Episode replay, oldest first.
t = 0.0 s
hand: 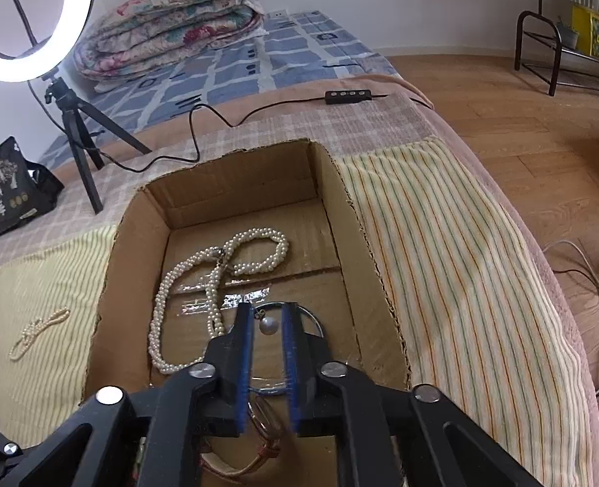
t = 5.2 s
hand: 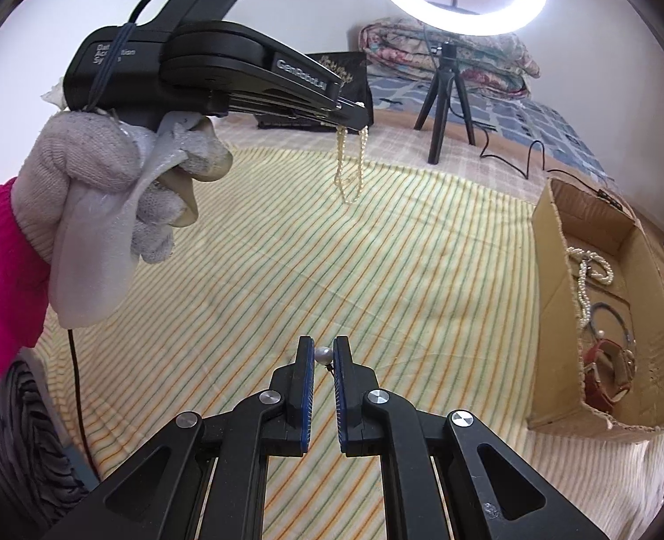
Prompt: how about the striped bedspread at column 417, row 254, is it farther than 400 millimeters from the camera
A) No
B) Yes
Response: A)

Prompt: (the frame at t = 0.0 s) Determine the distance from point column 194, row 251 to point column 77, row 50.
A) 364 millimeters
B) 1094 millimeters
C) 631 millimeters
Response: B)

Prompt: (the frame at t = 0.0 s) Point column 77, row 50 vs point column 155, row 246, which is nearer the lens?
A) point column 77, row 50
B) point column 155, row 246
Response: B)

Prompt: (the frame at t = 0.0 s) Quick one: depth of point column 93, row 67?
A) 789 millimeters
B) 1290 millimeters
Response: A)

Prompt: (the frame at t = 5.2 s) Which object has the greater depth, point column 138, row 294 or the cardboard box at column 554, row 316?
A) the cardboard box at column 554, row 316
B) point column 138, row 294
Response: B)

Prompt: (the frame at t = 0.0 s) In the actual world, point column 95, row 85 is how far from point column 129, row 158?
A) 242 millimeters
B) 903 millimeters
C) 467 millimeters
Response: B)

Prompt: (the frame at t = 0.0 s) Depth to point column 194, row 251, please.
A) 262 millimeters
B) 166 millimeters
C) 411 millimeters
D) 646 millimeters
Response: A)

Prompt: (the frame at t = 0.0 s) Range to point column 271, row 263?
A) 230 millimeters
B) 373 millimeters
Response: A)

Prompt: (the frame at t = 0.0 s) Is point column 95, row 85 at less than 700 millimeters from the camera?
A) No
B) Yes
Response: A)

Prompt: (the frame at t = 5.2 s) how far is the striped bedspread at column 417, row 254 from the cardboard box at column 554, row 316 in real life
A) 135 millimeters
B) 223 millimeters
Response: A)

